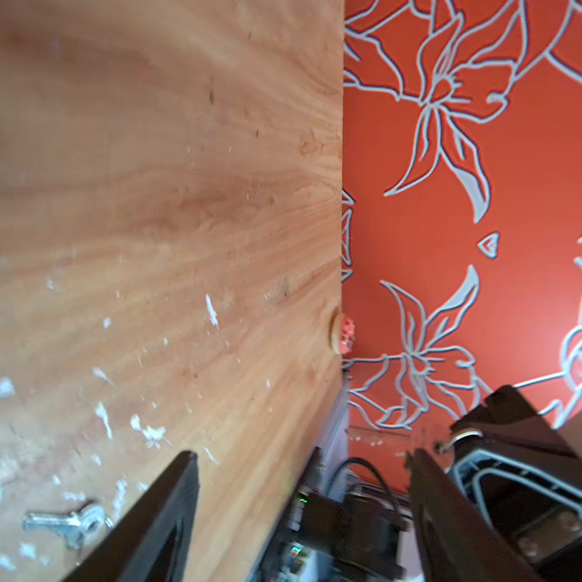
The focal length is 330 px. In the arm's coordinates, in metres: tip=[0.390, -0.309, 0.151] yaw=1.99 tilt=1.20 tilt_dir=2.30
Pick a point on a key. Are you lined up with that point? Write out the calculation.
Key: at (69, 522)
Where the gripper would land if lowered straight down: (13, 382)
Gap right in the picture ≈ 0.016 m
Gap up in the picture ≈ -0.080 m
Picture right, in the arm's axes = (cos(yaw), sin(yaw)) = (cos(1.99), sin(1.99)) = (-0.407, 0.913)
Picture up, in the arm's axes = (-sin(yaw), cos(yaw)) = (-0.913, -0.407)
Move = gap right × picture right + gap up × picture up = 0.016 × (-0.407, 0.913) + (-0.080) × (-0.913, -0.407) = (0.067, 0.047) m
New position = tip + move = (0.390, -0.309) + (0.067, 0.047) = (0.457, -0.262) m
Length of the move = √(0.067² + 0.047²) = 0.082 m
Lined up (within 0.02 m)? 0.082 ≥ 0.02, so no
